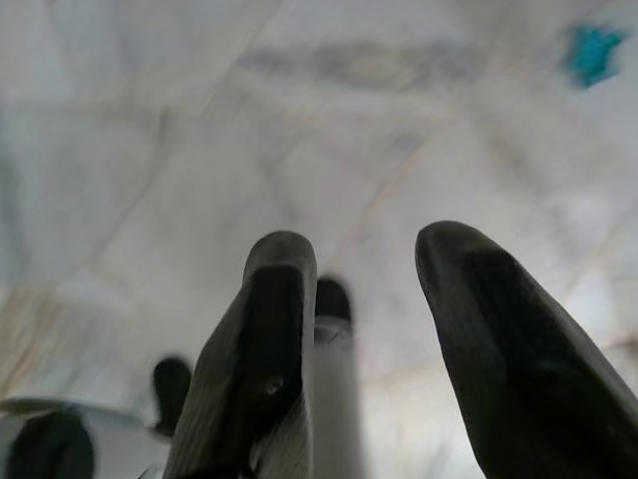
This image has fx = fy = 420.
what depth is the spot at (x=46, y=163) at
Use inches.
about 29.7 inches
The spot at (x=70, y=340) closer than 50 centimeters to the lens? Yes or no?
no
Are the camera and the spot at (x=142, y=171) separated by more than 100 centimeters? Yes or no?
no
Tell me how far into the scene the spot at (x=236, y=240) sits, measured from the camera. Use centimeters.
about 66.0 centimeters
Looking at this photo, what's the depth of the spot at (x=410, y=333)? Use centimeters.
about 63.0 centimeters
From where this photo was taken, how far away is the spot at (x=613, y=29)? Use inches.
about 24.0 inches
